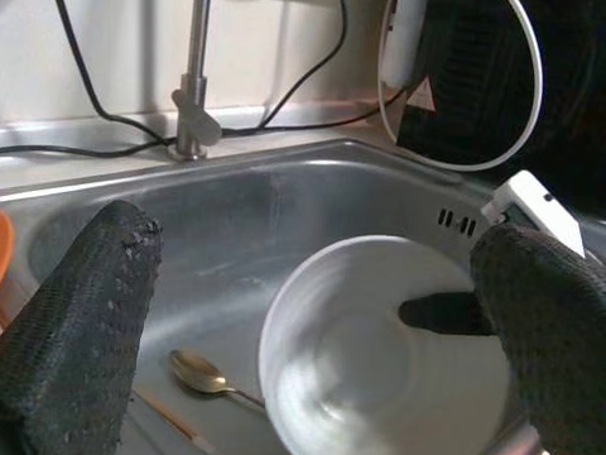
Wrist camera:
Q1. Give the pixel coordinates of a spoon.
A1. (205, 376)

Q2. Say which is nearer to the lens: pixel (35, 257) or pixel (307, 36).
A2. Pixel (35, 257) is the nearer one.

